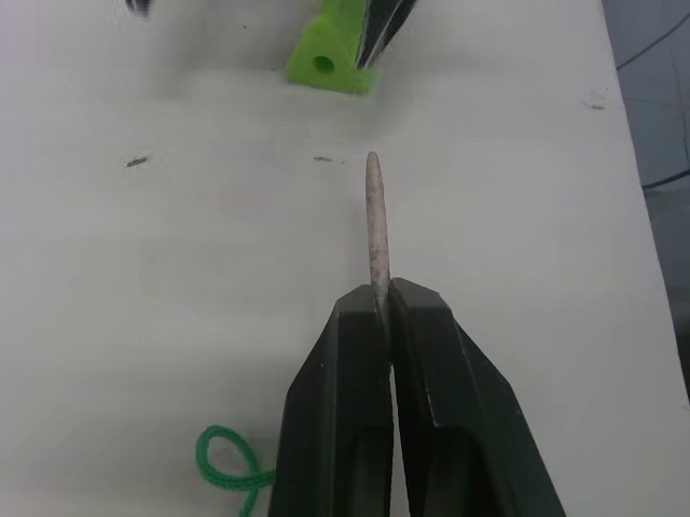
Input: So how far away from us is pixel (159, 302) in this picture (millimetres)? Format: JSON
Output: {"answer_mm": 116}
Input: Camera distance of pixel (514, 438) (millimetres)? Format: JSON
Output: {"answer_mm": 60}
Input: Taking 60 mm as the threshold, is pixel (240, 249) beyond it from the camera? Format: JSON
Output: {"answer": true}
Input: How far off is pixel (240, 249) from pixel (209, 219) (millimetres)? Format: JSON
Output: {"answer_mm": 15}
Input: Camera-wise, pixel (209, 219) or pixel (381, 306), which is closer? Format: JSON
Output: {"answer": "pixel (381, 306)"}
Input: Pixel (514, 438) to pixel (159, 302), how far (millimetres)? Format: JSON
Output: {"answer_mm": 95}
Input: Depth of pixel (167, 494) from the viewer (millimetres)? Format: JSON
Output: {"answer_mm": 97}
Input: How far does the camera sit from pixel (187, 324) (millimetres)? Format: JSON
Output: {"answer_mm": 113}
